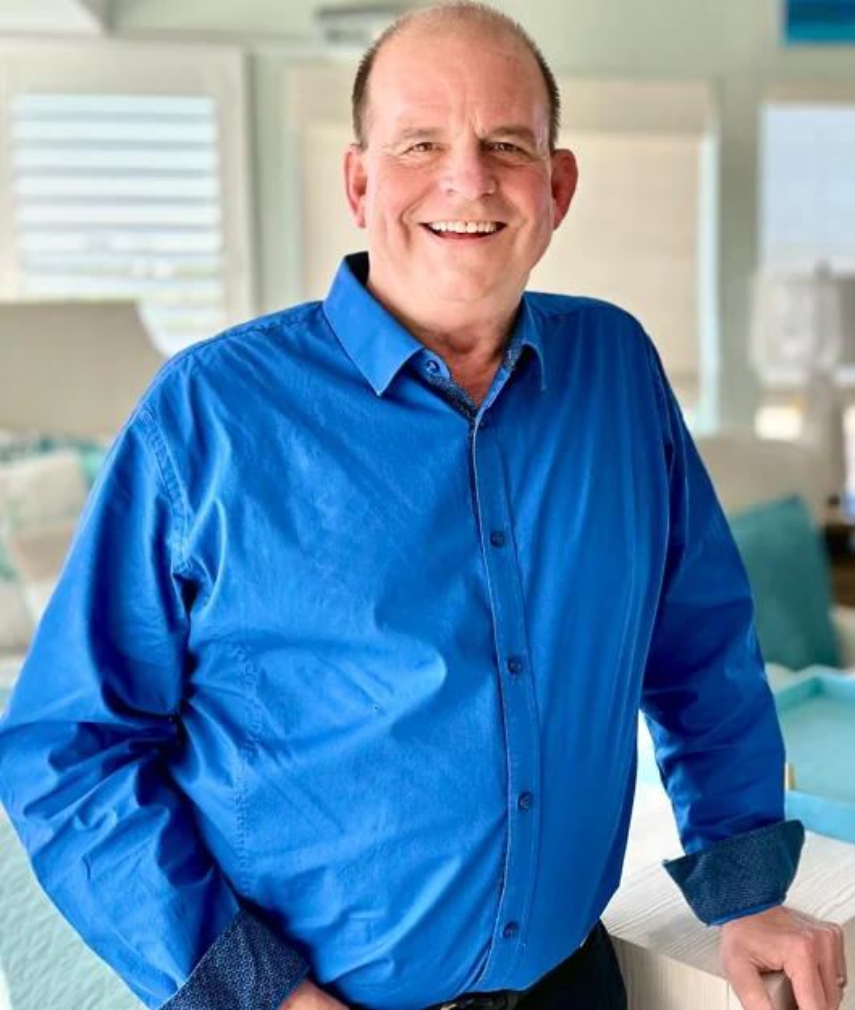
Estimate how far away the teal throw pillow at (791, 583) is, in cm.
265.8
